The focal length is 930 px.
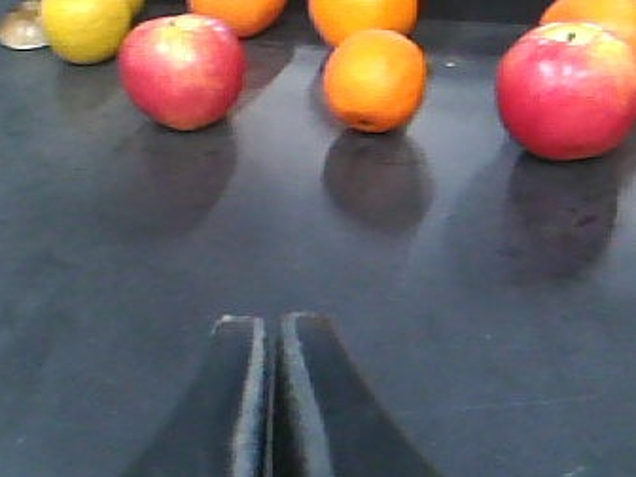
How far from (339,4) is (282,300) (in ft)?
1.151

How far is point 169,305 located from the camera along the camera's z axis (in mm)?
553

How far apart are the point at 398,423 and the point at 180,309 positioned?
151 millimetres

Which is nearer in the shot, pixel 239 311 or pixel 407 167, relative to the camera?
pixel 239 311

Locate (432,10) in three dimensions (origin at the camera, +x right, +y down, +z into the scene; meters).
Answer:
(0.112, -0.224, 0.910)

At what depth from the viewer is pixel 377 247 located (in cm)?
59.3

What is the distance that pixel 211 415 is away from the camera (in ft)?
0.301

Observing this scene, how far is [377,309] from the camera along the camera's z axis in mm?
541

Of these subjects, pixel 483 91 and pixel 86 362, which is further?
pixel 483 91

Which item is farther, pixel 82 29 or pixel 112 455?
pixel 82 29

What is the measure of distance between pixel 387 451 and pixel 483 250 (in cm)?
50.7

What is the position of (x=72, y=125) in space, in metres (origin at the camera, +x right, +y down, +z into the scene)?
(-0.202, -0.092, 0.757)

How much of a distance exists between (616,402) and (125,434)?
0.239m

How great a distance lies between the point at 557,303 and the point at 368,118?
219 mm

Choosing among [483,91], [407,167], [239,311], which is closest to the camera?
[239,311]

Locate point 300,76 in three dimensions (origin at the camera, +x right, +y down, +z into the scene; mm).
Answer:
(-16, -143, 820)

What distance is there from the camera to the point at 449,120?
0.736m

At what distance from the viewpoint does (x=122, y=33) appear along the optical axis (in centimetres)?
86.4

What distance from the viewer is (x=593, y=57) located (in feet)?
2.042

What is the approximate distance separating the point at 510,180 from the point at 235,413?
0.580 metres

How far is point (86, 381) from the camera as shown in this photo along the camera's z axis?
501 millimetres

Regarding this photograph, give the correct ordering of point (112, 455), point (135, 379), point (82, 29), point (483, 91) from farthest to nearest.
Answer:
point (82, 29) → point (483, 91) → point (135, 379) → point (112, 455)

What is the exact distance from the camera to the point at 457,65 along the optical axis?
82.3 cm
